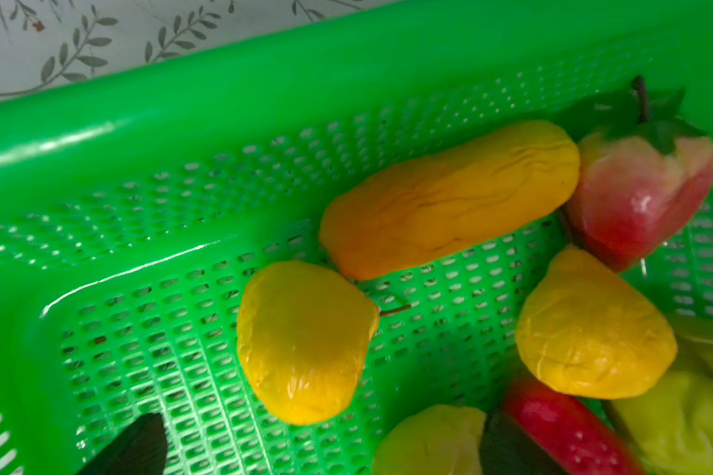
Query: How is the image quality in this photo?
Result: The photo is a little soft and grainy, but the main objects are easy to make out.
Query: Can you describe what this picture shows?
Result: It shows a green plastic basket with holes, holding yellow, orange, red and pink fruit-like items, on a pale surface with a leafy pattern, with dark gripper tips at the bottom edge.
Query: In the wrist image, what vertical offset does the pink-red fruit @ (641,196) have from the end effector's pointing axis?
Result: 28 mm up
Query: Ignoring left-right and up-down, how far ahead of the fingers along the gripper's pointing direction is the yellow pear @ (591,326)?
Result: 52 mm
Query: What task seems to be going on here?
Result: A gripper seems to be positioned over a basket to pick up or place fruit-like items.
